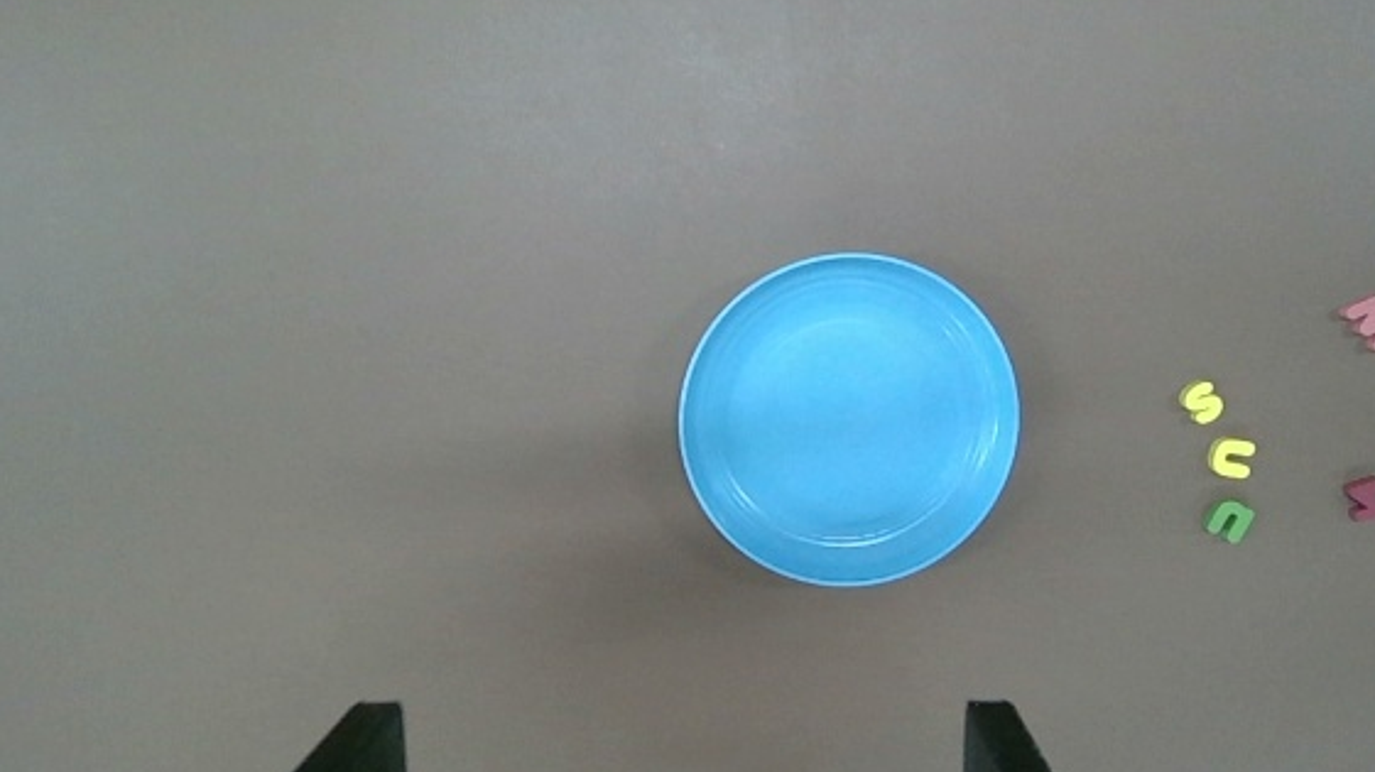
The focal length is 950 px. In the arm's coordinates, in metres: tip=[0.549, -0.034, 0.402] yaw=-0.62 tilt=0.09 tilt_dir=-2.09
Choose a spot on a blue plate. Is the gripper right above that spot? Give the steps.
Blue plate: at (851, 420)
Where the gripper would land: (723, 352)
Offset right in the picture ≈ 0.076 m
Offset up in the picture ≈ -0.044 m
Picture right, in the arm's axes = (cos(yaw), sin(yaw)) = (cos(-0.62), sin(-0.62)) = (0.814, -0.581)
Picture up, in the arm's axes = (-sin(yaw), cos(yaw)) = (0.581, 0.814)
Move = offset right * picture right + offset up * picture up = 0.076 * (0.814, -0.581) + (-0.044) * (0.581, 0.814) = (0.036, -0.080) m
Goal = tip + move = (0.549, -0.034) + (0.036, -0.080) = (0.585, -0.114) m
Distance to move = sqrt(0.036^2 + (-0.080)^2) = 0.088 m
Lined up (within 0.02 m)? 0.088 >= 0.02, so no
